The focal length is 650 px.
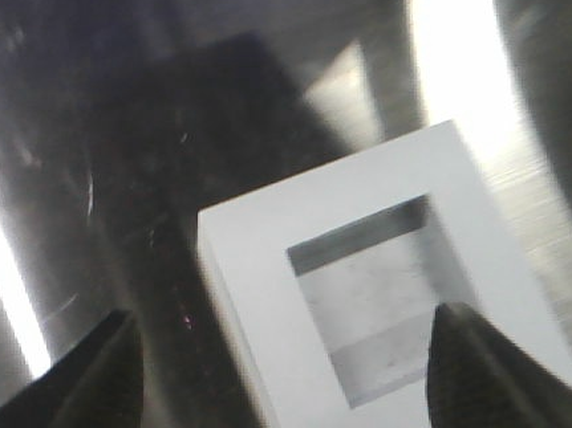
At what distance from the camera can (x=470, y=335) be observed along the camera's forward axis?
10.9 cm

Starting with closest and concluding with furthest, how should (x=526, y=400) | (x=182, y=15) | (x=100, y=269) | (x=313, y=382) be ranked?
1. (x=526, y=400)
2. (x=313, y=382)
3. (x=100, y=269)
4. (x=182, y=15)

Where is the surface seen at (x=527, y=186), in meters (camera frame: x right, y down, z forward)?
(0.109, -0.013, 0.297)

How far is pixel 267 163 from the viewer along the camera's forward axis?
0.917ft

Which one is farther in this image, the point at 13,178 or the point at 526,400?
the point at 13,178

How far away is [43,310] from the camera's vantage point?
259 millimetres

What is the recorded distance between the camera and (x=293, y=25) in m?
0.298

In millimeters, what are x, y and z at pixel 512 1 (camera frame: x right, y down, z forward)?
(110, -103, 316)

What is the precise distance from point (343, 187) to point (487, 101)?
0.429 ft

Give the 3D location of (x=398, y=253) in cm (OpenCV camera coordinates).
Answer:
(3.8, 1.3, 21.9)

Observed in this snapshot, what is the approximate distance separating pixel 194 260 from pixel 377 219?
0.291 ft

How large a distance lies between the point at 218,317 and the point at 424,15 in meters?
0.169

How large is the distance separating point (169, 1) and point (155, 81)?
39 millimetres

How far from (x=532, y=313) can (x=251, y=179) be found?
0.408 ft

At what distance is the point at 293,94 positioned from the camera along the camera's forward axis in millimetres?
290

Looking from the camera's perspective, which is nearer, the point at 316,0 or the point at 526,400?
the point at 526,400

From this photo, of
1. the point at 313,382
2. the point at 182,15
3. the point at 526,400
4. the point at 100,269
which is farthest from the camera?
the point at 182,15

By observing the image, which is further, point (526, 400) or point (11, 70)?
point (11, 70)

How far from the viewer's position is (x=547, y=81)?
1.014 ft

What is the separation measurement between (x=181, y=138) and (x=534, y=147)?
160 millimetres

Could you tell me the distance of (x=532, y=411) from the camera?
3.43 inches

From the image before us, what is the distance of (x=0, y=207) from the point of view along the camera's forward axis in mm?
265

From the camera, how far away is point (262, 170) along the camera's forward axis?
0.913 feet
